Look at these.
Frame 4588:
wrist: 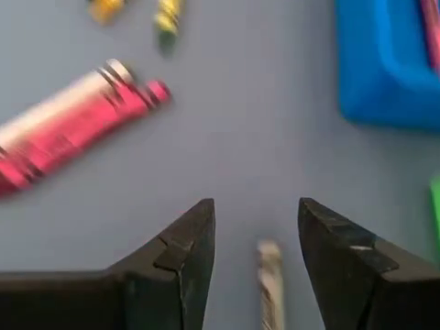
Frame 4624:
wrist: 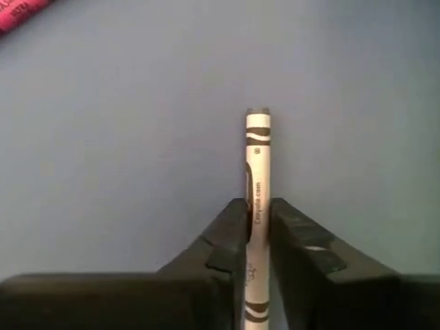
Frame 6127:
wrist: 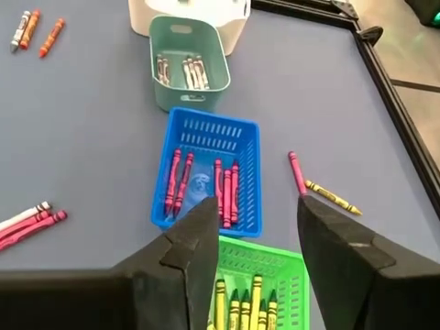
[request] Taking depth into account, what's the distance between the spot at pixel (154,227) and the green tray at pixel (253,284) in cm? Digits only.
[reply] 12.6
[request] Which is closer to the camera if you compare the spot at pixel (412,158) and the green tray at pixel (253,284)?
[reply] green tray at pixel (253,284)
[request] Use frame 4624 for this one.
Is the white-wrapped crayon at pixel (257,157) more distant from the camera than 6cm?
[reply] yes
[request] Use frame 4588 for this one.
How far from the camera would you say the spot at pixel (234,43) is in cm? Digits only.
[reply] 16.1
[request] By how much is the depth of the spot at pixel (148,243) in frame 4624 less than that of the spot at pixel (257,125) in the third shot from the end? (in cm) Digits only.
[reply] 4.0
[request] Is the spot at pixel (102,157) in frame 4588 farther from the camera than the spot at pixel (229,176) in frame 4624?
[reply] yes
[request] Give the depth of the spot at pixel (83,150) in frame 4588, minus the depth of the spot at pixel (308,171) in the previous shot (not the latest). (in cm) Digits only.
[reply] 2.8
